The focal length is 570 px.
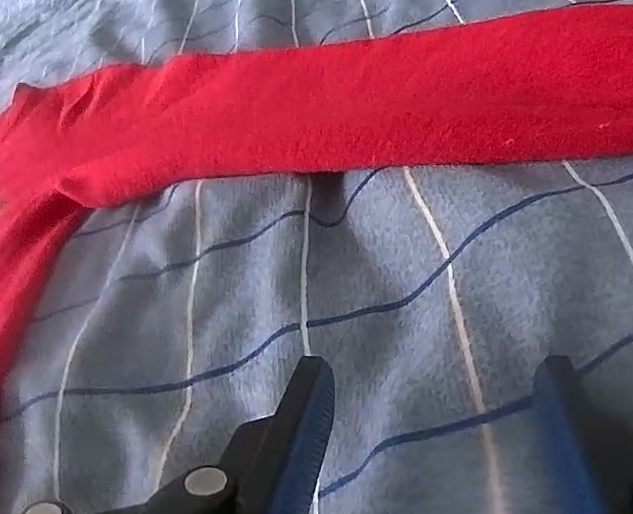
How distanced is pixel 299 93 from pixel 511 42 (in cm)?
10.8

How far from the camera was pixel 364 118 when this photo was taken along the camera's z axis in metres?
0.220

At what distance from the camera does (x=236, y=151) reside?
246 mm

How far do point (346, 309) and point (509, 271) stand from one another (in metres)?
0.052

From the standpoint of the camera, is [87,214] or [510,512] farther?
[87,214]

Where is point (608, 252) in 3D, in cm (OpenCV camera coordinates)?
(7.7, -0.1, 13.6)

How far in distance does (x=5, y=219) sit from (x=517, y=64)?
30.1cm

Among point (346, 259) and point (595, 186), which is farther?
point (346, 259)

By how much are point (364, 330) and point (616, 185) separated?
8.7 cm

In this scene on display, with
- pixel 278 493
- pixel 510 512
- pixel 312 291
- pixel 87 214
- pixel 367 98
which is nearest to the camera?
pixel 278 493

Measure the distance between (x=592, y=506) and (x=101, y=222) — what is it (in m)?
0.263

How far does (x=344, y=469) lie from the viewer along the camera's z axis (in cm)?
13.4

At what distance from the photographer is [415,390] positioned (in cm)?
13.8

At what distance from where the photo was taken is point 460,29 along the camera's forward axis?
23.9cm

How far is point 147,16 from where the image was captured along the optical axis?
0.522 m

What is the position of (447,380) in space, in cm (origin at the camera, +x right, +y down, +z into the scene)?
(3.2, 3.1, 13.6)

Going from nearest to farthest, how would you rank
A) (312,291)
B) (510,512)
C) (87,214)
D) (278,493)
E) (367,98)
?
(278,493)
(510,512)
(312,291)
(367,98)
(87,214)

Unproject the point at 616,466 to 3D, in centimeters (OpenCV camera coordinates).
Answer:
(4.4, 3.3, 7.3)

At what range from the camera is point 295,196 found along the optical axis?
0.224 meters

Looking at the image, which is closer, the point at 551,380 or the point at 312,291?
the point at 551,380

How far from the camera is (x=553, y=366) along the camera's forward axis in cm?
10.2

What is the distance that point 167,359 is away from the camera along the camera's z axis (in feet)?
0.663
